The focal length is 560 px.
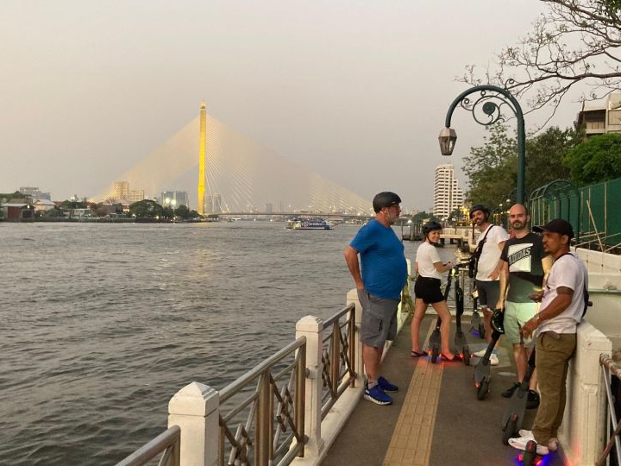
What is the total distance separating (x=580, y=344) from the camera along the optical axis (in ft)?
13.4

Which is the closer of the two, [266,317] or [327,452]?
[327,452]

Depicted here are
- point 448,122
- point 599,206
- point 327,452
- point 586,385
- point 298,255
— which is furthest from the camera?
point 298,255

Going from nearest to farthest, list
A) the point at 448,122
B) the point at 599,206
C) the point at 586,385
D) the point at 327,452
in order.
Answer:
1. the point at 586,385
2. the point at 327,452
3. the point at 448,122
4. the point at 599,206

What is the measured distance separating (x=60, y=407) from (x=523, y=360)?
33.9ft

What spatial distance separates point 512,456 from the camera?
15.0 feet

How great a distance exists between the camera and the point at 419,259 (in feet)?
23.5

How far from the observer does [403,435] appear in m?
5.01

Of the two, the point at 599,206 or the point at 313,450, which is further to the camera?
the point at 599,206

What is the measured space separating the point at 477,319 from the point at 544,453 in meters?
5.61

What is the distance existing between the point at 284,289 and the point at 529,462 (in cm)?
2807

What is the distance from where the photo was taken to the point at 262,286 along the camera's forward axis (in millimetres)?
33397

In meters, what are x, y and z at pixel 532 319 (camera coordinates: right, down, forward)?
(1.67, 0.65, 4.17)

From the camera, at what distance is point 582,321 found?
4.42 m

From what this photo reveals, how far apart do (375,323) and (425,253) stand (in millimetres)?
1901

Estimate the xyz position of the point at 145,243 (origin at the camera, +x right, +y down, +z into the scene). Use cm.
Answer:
(-2174, 142, 7497)

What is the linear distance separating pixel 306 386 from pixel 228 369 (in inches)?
426

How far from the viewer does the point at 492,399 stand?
5.98 metres

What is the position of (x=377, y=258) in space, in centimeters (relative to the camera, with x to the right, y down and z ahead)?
(64, 24, 539)

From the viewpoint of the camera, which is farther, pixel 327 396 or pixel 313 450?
pixel 327 396

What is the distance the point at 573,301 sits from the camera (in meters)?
4.18

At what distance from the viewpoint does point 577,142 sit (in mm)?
48113

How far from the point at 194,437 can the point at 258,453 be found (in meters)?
1.27
